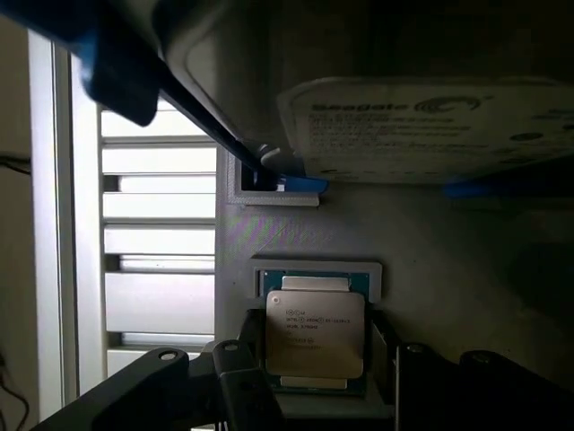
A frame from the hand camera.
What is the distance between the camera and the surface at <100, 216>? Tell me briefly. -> Roughly 6.9 inches from the viewpoint.
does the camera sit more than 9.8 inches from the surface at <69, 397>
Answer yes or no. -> No.
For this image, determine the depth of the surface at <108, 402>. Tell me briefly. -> I'd estimate 2.9 inches.
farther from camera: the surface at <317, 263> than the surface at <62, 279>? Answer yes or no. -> No.
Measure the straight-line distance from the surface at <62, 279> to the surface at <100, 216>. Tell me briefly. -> I'd say 1.5 inches.
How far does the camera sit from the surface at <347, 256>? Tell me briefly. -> Its depth is about 6.3 inches.
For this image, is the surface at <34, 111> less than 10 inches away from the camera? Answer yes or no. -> Yes.
